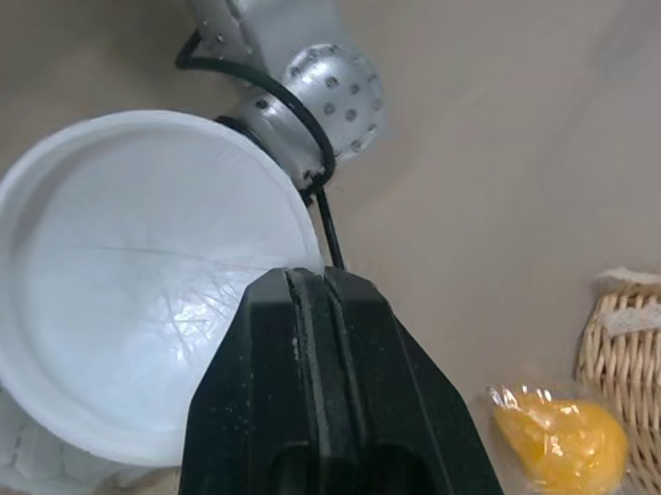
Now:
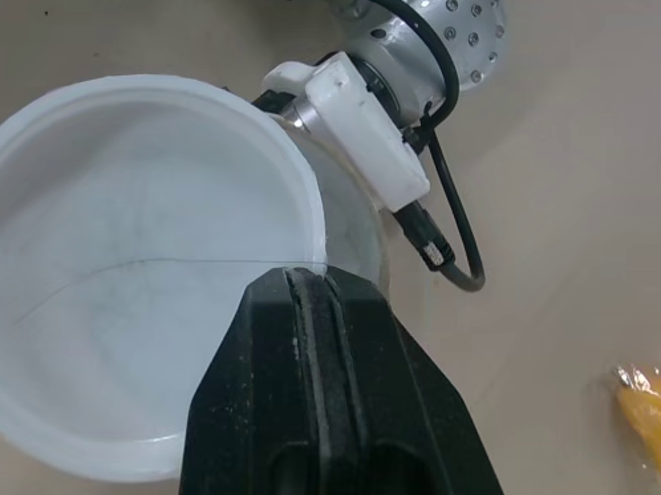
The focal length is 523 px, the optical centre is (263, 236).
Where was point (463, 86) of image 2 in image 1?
[344, 156]
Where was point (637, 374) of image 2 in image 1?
[506, 394]
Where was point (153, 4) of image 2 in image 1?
[50, 69]
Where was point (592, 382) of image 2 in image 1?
[471, 404]
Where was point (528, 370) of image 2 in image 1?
hidden
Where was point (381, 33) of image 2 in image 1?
[264, 104]
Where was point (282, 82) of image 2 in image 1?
hidden
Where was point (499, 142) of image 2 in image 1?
[383, 191]
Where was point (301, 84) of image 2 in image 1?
hidden
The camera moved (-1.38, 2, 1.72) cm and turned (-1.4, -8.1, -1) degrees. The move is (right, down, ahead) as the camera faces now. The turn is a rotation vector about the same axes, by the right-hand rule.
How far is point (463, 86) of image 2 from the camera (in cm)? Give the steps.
In image 1: (344, 156)
Lens distortion: small
Corrected for the turn = (344, 156) rotated by (1.4, 8.1, 1) degrees = (424, 142)
Shift in y = 142 − 86 = 56 px
Pixels from centre = 142 − 236 = -94 px
Depth = (focal length × move down − pixels from centre × move ahead) / shift = (523 × 2 − (-94) × 1.72) / 56 = (1046 − (-161.68)) / 56 = 1207.68 / 56 = 21.6 cm
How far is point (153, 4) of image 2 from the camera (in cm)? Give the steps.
In image 1: (50, 69)
Lens distortion: small
Corrected for the turn = (50, 69) rotated by (1.4, 8.1, 1) degrees = (134, 60)
Shift in y = 60 − 4 = 56 px
Pixels from centre = 60 − 236 = -176 px
Depth = (focal length × move down − pixels from centre × move ahead) / shift = (523 × 2 − (-176) × 1.72) / 56 = (1046 − (-302.72)) / 56 = 1348.72 / 56 = 24.1 cm
